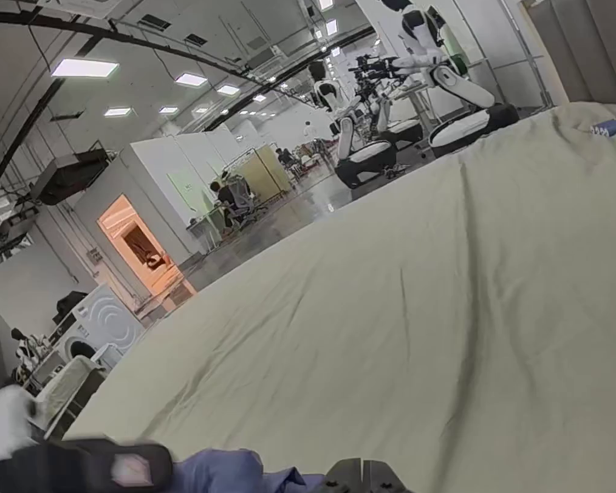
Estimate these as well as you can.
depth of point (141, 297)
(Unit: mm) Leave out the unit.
7890
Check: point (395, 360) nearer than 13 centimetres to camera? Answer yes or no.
no
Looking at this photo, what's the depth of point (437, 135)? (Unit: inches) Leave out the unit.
96.9
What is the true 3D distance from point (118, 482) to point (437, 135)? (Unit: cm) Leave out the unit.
273.1
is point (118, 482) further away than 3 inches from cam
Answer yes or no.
yes
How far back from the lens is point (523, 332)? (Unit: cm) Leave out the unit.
24.8
